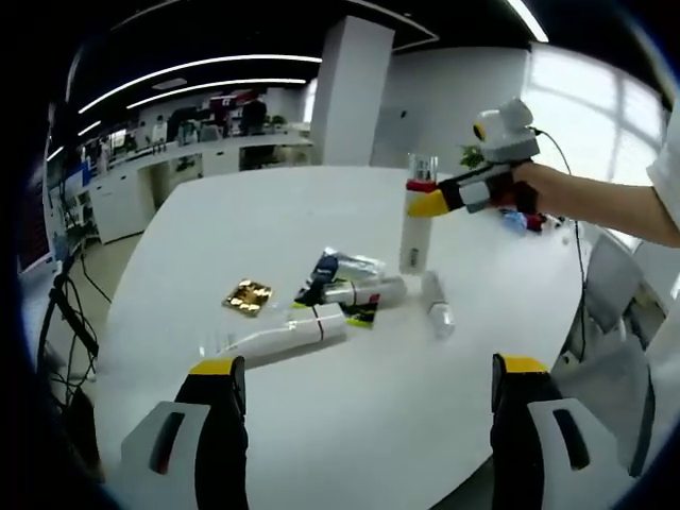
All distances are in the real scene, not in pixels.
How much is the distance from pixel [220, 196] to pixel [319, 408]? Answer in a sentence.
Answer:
A straight line from pixel [220, 196] to pixel [319, 408] would be 70.5 centimetres long.
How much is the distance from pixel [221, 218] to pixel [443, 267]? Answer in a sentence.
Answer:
A straight line from pixel [221, 218] to pixel [443, 267] would be 54.6 centimetres long.
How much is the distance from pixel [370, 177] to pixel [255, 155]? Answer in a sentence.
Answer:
A straight line from pixel [370, 177] to pixel [255, 155] would be 263.0 centimetres long.
